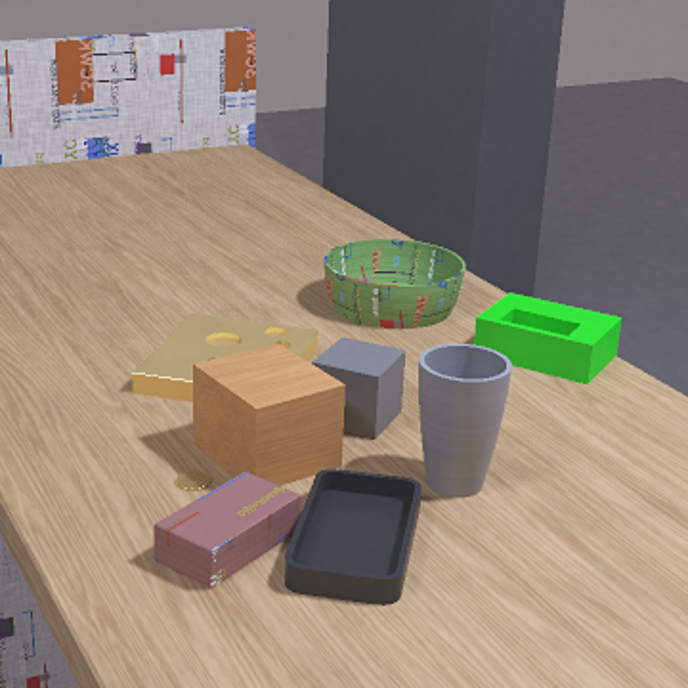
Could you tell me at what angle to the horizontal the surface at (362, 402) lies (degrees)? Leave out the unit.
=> 90
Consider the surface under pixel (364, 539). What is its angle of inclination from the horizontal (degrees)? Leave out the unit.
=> 0
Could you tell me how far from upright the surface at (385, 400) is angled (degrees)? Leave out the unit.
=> 0
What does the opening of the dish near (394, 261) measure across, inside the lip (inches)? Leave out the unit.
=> 5
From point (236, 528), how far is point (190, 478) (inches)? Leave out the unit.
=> 4
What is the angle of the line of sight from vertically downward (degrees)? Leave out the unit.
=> 67
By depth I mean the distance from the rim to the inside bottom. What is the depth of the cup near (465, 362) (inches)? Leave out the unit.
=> 3
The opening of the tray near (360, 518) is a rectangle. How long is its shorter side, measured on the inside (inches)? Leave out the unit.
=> 2
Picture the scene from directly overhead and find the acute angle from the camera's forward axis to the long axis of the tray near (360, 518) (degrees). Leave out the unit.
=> 8
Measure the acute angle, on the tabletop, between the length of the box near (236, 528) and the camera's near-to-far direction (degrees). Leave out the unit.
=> 35
